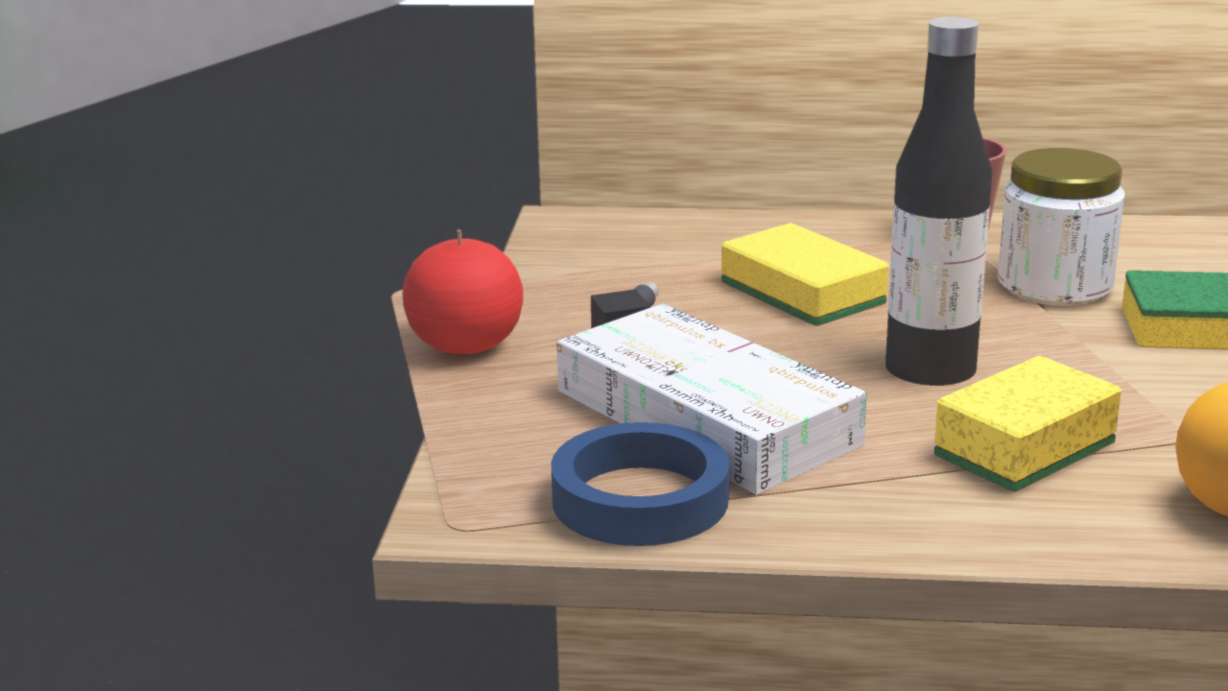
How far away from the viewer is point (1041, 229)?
1179 mm

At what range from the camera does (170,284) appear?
132.77 inches

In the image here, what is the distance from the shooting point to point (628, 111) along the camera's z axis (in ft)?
5.128

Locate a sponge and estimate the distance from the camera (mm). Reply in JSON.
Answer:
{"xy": [1027, 422], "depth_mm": 955}

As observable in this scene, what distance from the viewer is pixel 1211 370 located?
43.40 inches

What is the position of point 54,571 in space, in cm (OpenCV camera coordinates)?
(-79.9, 32.2, 238.8)

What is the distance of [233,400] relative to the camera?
113.47 inches

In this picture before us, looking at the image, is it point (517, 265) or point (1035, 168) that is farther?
point (517, 265)

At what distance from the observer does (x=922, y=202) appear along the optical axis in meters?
1.040

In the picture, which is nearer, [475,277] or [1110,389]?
[1110,389]

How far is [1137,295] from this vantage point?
114.6cm

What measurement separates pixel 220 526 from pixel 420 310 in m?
1.489

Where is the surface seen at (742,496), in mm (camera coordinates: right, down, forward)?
(73, 87, 959)

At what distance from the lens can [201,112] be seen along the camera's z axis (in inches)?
176.54

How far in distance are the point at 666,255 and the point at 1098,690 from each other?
797 millimetres

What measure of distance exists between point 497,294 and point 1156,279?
0.461m

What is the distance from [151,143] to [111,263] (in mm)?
840

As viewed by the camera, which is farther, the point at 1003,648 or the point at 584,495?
the point at 1003,648
